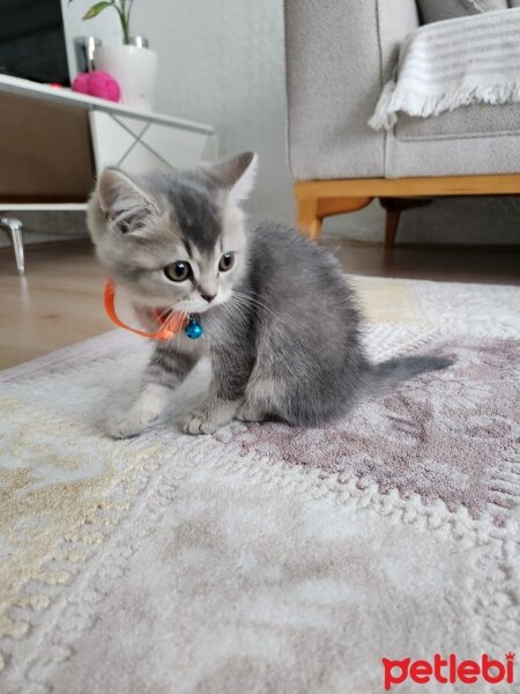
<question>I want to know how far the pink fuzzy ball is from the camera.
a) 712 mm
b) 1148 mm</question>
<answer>b) 1148 mm</answer>
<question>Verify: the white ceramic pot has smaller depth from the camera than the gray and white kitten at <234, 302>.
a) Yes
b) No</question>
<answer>b) No</answer>
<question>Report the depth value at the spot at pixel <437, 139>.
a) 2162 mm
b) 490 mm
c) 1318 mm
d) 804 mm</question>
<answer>d) 804 mm</answer>
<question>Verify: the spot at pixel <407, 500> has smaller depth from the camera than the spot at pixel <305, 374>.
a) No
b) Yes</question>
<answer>b) Yes</answer>
